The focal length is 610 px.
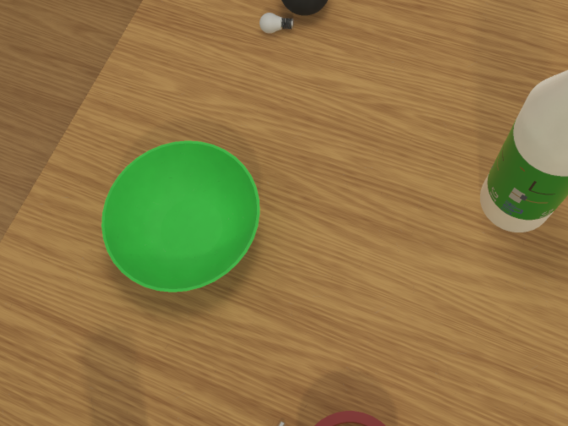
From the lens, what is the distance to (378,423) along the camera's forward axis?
55.2 cm

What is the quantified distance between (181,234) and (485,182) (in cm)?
33.4

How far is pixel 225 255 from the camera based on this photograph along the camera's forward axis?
66.0cm

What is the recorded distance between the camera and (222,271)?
627 mm

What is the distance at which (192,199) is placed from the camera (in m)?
0.697

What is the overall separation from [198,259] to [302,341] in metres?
0.144

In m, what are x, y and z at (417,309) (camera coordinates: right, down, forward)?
(0.139, 0.100, 0.631)

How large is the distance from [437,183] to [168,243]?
306mm

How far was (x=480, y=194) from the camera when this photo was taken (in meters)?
0.663

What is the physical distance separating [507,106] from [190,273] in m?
0.406

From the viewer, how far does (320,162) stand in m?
0.700

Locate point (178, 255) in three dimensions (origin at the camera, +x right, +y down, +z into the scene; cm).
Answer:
(-11.6, 4.7, 67.5)

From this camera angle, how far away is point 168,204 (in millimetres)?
697

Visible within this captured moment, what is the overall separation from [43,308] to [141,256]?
124mm

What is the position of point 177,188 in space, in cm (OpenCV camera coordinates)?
(-12.2, -2.8, 69.8)

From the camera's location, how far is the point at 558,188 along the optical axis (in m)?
0.534

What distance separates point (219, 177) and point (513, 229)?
323 mm

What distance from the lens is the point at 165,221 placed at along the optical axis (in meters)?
0.691
